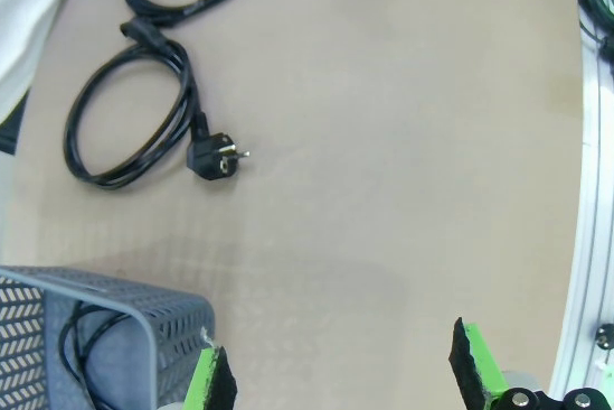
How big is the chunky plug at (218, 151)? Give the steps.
Real span ~ 3.8 cm
Edge pixels: (200, 175), (229, 138)
Span in pixels = sqrt((229 - 200)**2 + (175 - 138)**2) = 47 px
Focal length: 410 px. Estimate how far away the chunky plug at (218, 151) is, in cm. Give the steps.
Distance from the camera = focal length * real span / span in pixels = 410 * 3.8 / 47 = 33.1 cm
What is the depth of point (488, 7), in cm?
32.8
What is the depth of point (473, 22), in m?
0.329
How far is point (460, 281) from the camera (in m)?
0.331
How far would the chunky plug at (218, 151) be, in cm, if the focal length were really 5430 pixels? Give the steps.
Distance from the camera = focal length * real span / span in pixels = 5430 * 3.8 / 47 = 439.0 cm
